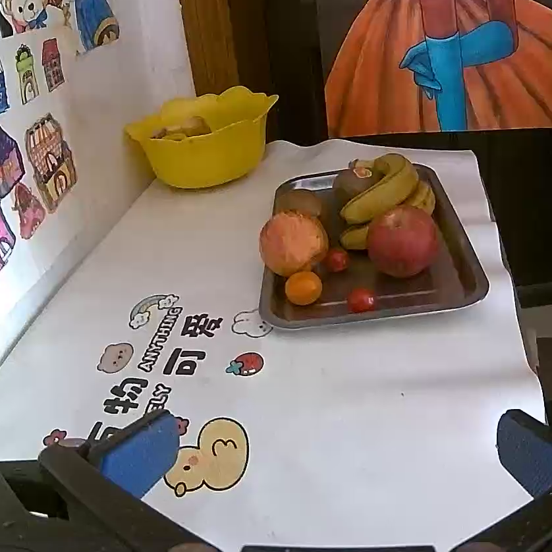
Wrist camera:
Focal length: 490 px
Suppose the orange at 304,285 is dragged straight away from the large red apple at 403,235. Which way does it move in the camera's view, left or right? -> left
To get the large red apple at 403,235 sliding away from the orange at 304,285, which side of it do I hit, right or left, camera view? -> left
